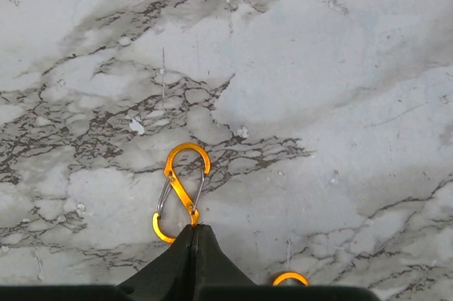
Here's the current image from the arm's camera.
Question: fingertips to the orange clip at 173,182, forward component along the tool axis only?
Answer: 2.5 centimetres ahead.

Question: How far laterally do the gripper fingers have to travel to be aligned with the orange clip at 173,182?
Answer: I'd say 1.2 centimetres left.

